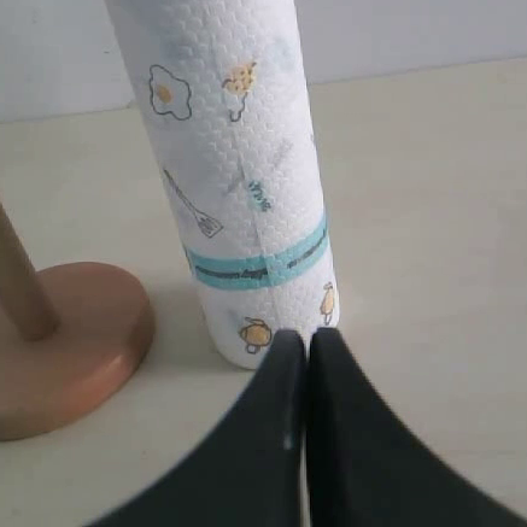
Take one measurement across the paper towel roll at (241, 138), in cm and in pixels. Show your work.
Physical span ~ 7.6 cm
Edges: (158, 162), (311, 119)
Apparent span = sqrt((311 - 158)**2 + (162 - 119)**2) = 159 px
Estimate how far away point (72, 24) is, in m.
0.648
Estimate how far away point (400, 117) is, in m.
0.592
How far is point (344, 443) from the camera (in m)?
0.077
